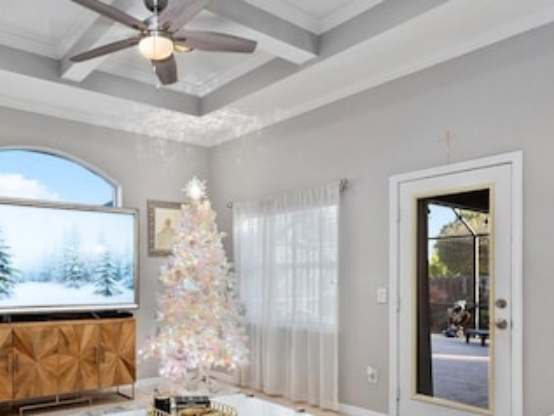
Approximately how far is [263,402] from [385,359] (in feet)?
4.82

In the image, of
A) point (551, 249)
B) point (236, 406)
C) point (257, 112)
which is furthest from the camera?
point (257, 112)

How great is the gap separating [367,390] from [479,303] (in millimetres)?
1161

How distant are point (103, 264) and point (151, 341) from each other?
5.58 feet

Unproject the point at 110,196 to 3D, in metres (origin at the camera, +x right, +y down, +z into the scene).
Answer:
(-1.79, -0.12, 5.01)

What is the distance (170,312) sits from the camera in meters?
3.13

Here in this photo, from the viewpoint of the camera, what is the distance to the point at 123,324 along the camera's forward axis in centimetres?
439

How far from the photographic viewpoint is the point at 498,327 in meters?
3.61

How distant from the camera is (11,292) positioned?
12.5 feet

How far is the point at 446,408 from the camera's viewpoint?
3.75m

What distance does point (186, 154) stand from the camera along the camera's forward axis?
18.7 feet

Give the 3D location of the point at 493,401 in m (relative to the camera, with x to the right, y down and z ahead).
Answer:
(1.44, 1.34, 3.56)

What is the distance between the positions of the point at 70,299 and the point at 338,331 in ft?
8.11

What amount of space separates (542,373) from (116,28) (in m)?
3.71

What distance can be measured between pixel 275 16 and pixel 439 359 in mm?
2820

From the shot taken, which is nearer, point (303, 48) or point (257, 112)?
point (303, 48)

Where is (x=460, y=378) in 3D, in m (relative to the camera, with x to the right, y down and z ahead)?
(1.28, 1.25, 3.73)

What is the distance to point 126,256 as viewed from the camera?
4669mm

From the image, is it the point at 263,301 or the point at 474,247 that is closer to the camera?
the point at 474,247

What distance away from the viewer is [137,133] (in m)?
5.24

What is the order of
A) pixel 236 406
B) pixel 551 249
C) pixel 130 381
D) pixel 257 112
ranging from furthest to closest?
1. pixel 257 112
2. pixel 130 381
3. pixel 551 249
4. pixel 236 406

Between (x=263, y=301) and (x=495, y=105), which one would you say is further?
(x=263, y=301)

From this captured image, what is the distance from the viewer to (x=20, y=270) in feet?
12.8
